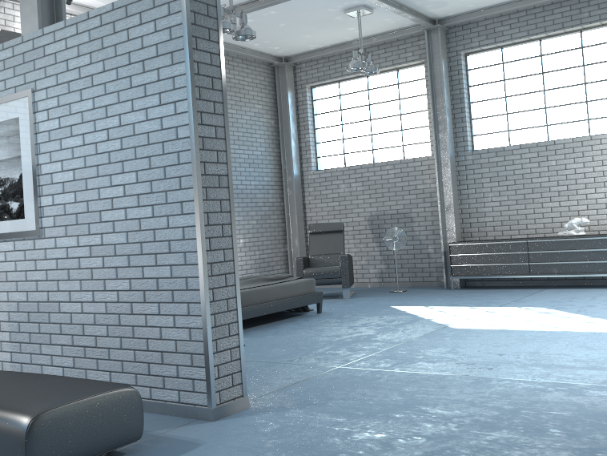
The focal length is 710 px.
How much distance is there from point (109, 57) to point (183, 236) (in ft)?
4.12

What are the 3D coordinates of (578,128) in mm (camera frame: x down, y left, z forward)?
(-1379, -3808, 9983)

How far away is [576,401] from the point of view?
391 centimetres

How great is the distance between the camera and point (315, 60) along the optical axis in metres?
12.1

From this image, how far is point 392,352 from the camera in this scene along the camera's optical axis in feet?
18.8

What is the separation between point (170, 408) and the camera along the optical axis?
162 inches

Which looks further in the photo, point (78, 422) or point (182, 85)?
point (182, 85)

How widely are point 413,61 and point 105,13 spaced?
749 centimetres

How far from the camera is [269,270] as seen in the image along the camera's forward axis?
1190 cm

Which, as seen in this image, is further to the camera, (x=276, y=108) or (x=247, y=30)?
(x=276, y=108)

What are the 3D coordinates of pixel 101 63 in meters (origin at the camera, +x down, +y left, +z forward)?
(-1.03, 1.27, 4.37)

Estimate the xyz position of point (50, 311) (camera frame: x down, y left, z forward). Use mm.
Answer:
(563, 1712, 4747)

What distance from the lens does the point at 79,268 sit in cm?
456

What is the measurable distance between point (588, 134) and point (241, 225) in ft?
17.3

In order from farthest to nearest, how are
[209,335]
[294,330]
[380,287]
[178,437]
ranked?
[380,287] → [294,330] → [209,335] → [178,437]

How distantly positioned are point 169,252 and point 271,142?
823 centimetres

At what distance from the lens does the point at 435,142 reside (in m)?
10.6

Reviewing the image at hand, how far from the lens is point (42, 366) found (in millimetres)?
4818

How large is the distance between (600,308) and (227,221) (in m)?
4.86

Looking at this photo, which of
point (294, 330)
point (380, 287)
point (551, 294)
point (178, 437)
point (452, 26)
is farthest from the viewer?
point (380, 287)

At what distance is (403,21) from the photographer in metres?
10.6

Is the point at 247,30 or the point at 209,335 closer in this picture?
the point at 209,335

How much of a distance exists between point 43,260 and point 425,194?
733cm
